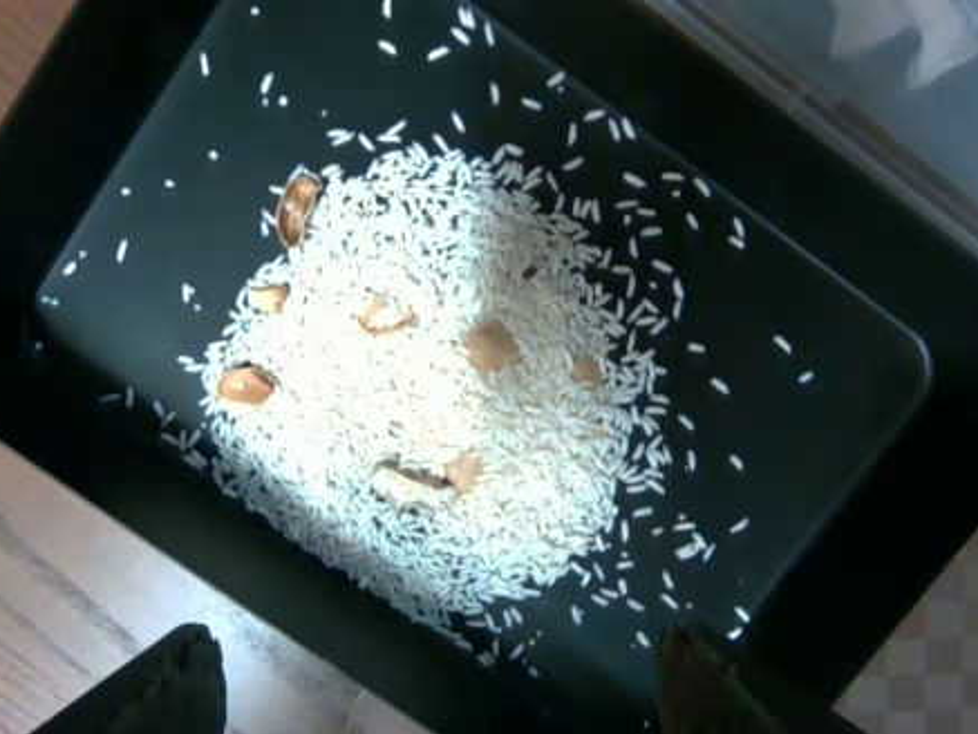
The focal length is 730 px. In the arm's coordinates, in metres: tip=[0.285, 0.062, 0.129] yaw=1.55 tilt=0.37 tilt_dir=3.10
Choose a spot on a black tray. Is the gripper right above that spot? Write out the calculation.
Black tray: at (889, 446)
Going straight down, the gripper lands at: (427, 473)
Gap right in the picture ≈ 0.148 m
Gap up in the picture ≈ 0.011 m
Picture right, in the arm's axes = (cos(yaw), sin(yaw)) = (cos(1.55), sin(1.55)) = (0.021, 1.000)
Picture up, in the arm's axes = (-sin(yaw), cos(yaw)) = (-1.000, 0.021)
Move = gap right × picture right + gap up × picture up = 0.148 × (0.021, 1.000) + 0.011 × (-1.000, 0.021) = (-0.008, 0.148) m
Target = tip + move = (0.285, 0.062) + (-0.008, 0.148) = (0.277, 0.210) m
Distance to move = √((-0.008)² + 0.148²) = 0.148 m
Lined up (within 0.02 m)? 0.148 ≥ 0.02, so no
